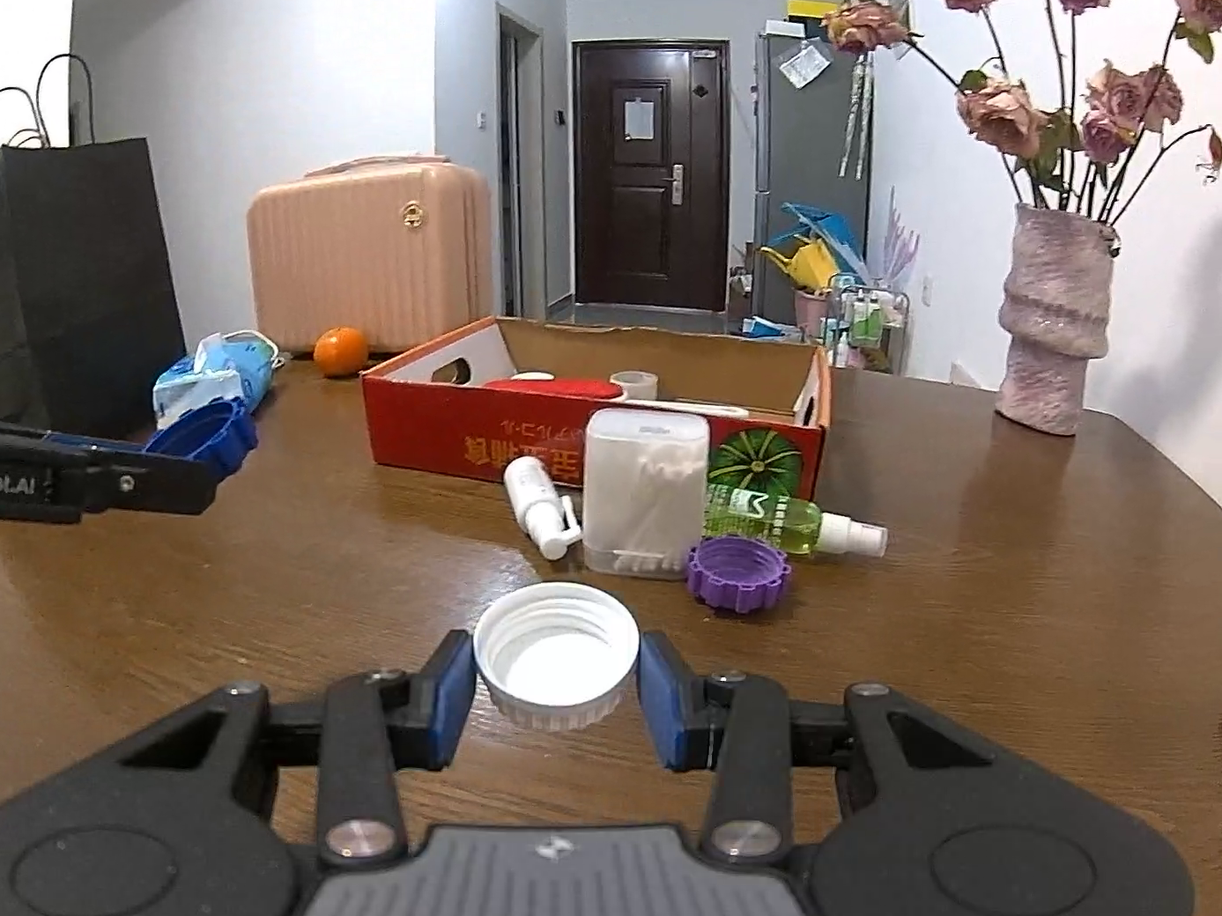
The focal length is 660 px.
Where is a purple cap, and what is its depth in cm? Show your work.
Location: (738, 573)
Opposite edges: (687, 566), (787, 583)
Span in pixels = √((787 − 687)² + (583 − 566)²) = 101 px
Real span ≈ 5.1 cm
Depth = focal length × real span ÷ span in pixels = 660 × 5.1 ÷ 101 = 33.3 cm
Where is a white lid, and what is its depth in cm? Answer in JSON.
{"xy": [557, 649], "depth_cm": 14.3}
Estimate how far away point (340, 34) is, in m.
2.432
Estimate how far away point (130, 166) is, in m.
0.544
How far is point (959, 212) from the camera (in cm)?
136.8
